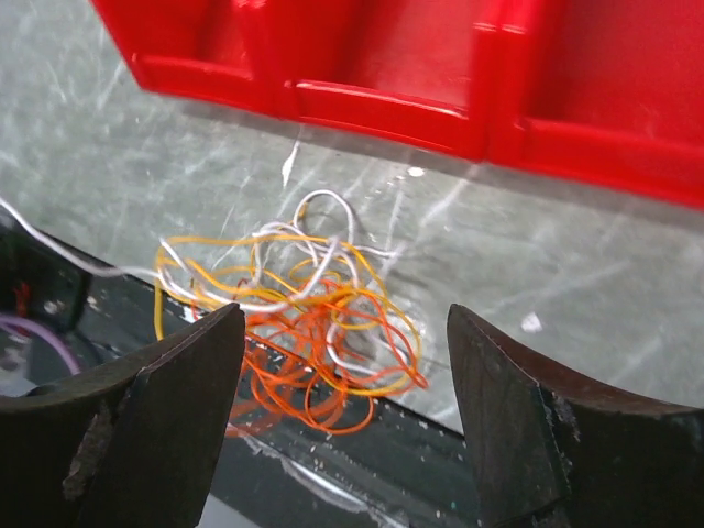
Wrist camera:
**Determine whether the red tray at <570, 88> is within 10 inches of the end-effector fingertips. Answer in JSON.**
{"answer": true}

